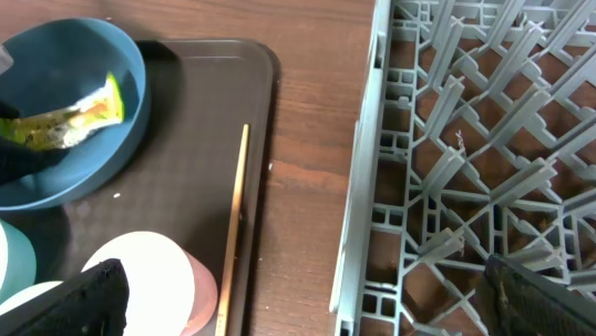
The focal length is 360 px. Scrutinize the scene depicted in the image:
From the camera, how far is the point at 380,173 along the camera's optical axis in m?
0.306

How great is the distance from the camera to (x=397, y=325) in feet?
0.846

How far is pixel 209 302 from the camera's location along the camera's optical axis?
268 mm

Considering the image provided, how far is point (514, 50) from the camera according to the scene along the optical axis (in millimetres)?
268

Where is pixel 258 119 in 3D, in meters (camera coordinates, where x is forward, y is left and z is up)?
(0.353, 0.039, 0.048)

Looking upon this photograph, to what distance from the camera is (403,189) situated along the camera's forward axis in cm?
29.8

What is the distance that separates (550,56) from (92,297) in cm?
40.3

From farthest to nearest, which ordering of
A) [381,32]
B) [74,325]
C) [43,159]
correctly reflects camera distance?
1. [43,159]
2. [381,32]
3. [74,325]

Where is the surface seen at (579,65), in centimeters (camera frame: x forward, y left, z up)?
(27.6, -22.0, 8.0)

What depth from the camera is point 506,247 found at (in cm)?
26.9

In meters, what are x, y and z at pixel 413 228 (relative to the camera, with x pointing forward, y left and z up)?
(0.285, -0.091, -0.048)

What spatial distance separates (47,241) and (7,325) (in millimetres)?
329

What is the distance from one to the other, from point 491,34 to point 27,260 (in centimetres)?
46.5

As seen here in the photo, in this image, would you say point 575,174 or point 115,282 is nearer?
point 115,282

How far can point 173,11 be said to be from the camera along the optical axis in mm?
421

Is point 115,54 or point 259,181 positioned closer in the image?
point 259,181

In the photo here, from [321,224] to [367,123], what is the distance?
0.114m

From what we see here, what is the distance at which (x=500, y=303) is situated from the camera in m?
0.088

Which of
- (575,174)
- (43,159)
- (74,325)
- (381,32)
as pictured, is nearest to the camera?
(74,325)

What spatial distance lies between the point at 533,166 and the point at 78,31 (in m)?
0.425

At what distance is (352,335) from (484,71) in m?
0.275

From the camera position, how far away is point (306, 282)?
29.6 cm
